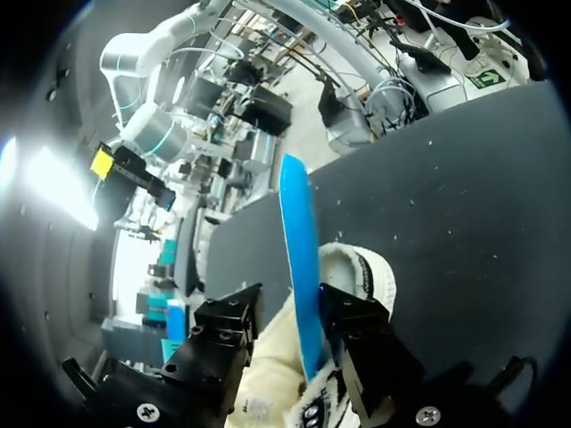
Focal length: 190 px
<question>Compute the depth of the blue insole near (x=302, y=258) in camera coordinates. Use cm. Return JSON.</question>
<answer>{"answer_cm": 10.4}</answer>
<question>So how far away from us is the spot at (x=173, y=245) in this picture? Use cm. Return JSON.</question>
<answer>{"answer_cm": 232.9}</answer>
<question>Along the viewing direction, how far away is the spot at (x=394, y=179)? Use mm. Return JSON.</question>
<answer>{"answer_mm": 165}</answer>
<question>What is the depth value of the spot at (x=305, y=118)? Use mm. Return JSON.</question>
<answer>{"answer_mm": 1727}</answer>
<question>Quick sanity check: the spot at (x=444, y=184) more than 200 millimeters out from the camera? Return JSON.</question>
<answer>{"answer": false}</answer>
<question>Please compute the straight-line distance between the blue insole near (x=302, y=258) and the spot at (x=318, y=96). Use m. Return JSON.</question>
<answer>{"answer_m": 2.034}</answer>
